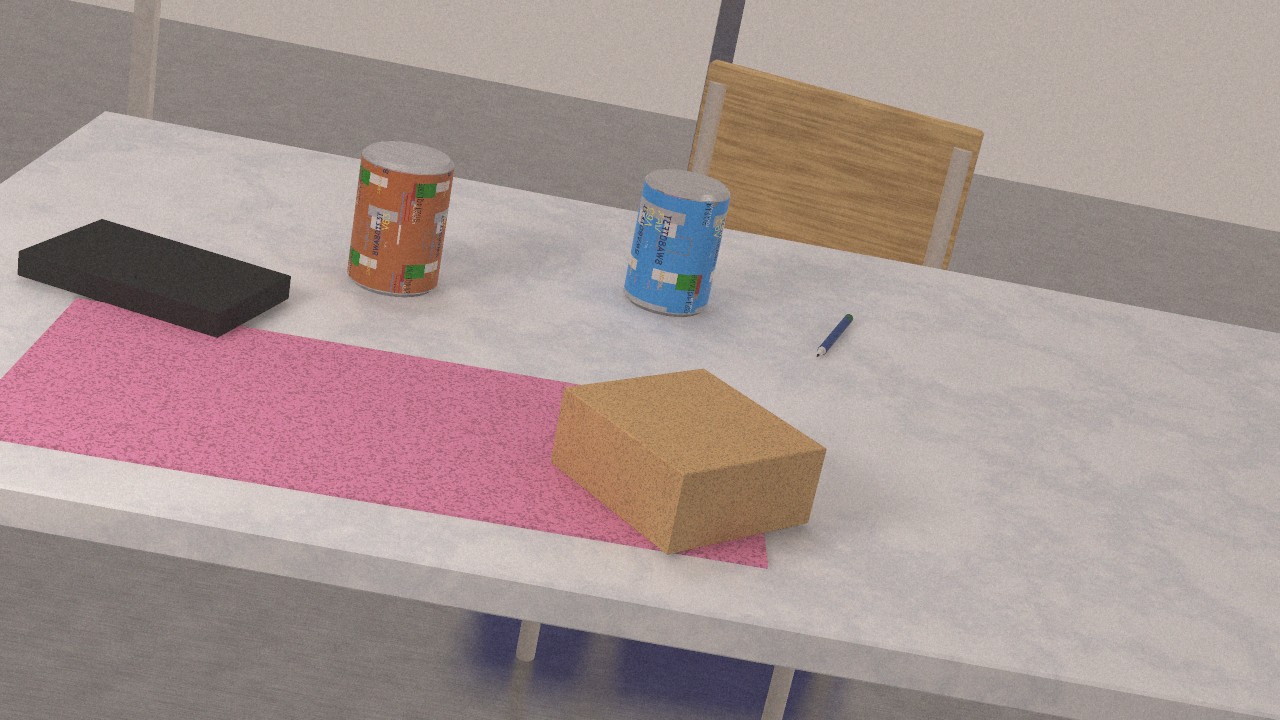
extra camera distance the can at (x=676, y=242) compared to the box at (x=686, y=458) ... 1.2 feet
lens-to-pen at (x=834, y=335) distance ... 4.6 feet
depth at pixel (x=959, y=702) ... 8.4 feet
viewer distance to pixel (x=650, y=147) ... 17.3 feet
